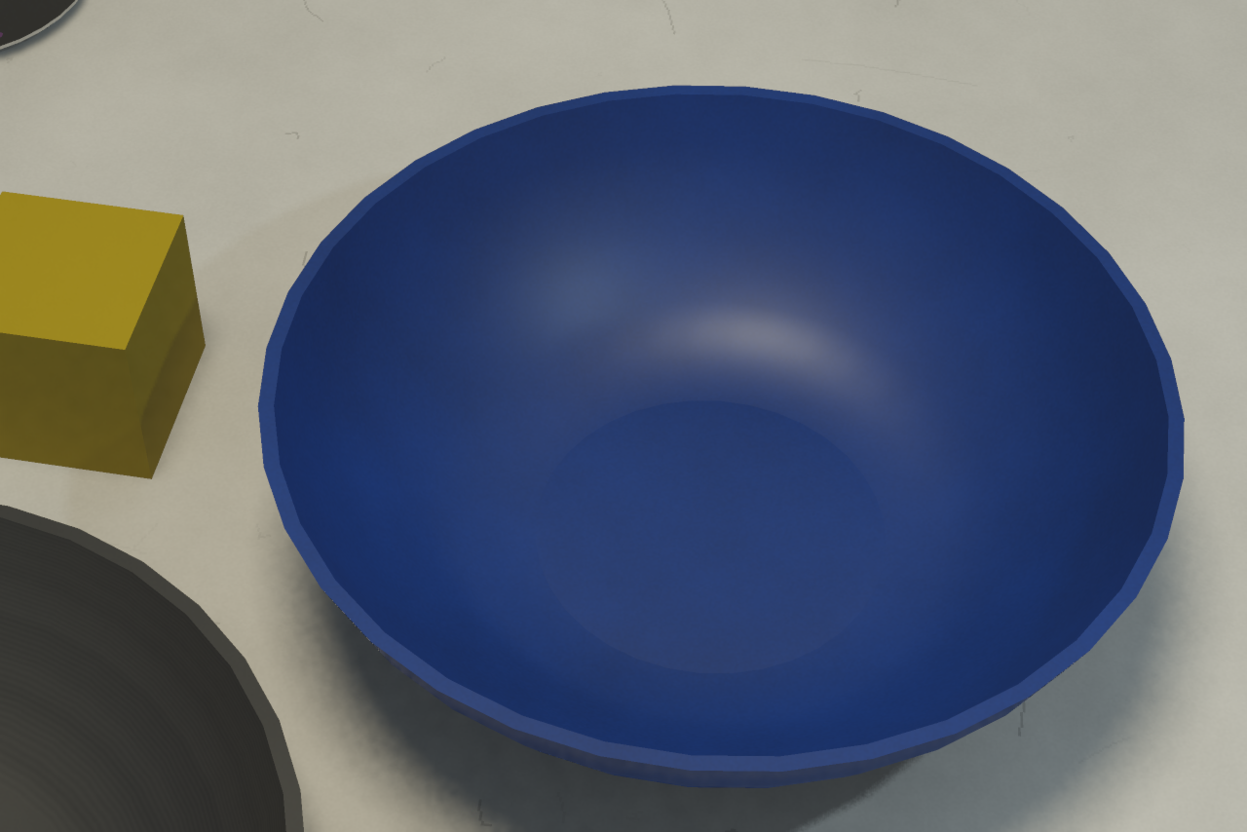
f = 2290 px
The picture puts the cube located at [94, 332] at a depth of 45.7cm.
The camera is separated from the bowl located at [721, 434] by 49.0cm.
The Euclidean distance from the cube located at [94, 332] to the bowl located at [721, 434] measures 13.3cm.
